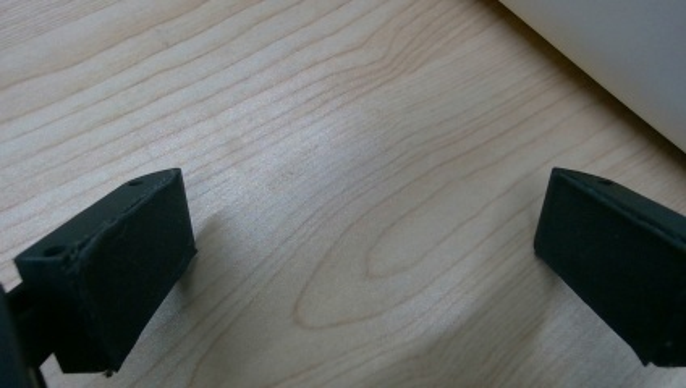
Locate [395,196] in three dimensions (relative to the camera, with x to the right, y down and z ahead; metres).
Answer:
(0.016, 0.001, 0.111)

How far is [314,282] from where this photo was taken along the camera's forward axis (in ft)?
0.33

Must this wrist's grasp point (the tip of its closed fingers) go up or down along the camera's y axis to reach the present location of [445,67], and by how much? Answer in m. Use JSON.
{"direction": "up", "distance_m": 0.042}

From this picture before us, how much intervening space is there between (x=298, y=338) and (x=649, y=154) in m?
0.13

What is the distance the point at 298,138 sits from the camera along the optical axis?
0.12m

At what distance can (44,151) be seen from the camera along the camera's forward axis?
0.11 m

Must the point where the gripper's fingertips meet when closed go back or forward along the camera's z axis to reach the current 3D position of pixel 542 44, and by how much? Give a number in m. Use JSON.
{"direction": "forward", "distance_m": 0.026}

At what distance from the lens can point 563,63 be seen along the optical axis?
0.429 ft

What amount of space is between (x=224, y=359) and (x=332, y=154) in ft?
0.22

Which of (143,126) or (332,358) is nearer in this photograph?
(332,358)

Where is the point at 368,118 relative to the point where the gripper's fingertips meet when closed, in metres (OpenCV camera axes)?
(0.004, -0.021, 0.013)

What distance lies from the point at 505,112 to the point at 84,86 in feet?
0.49

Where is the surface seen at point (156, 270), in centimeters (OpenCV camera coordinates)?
(-3.9, 1.6, 7.2)

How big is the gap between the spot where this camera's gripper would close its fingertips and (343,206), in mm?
10

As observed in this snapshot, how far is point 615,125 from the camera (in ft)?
0.40

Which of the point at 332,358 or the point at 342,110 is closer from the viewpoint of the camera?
the point at 332,358

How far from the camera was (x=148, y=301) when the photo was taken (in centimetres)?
6.9

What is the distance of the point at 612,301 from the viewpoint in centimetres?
6.8

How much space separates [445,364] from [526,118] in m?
0.09

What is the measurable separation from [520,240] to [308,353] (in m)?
0.07

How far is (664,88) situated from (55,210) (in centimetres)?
18.5

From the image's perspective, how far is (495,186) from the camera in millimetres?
112

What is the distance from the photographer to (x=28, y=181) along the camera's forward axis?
0.362ft

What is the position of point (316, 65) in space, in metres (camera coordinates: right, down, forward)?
(-0.010, -0.047, 0.128)
